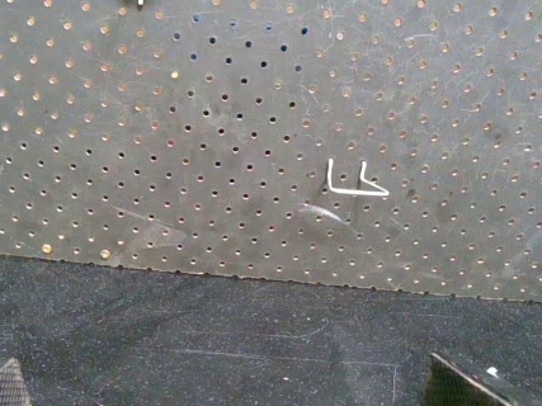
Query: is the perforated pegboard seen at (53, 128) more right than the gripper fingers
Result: No
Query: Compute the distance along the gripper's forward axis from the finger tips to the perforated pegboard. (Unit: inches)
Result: 9.7
